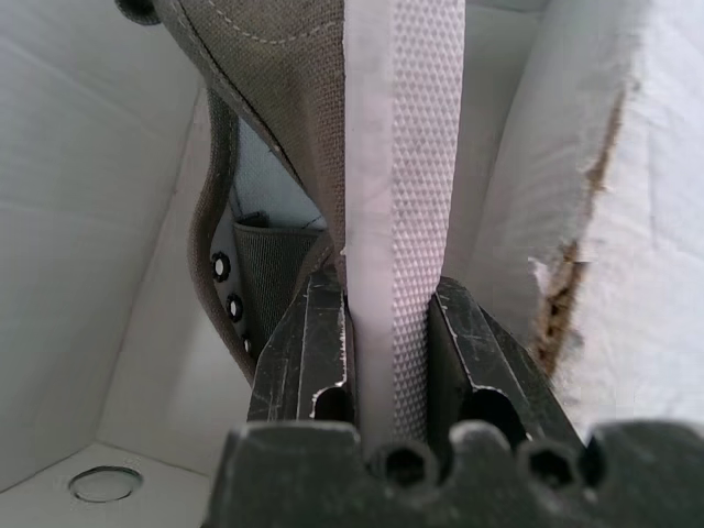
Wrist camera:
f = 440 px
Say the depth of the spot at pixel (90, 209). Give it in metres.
0.189
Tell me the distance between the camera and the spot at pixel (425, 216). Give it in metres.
0.073
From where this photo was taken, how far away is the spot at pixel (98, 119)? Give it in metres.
0.186
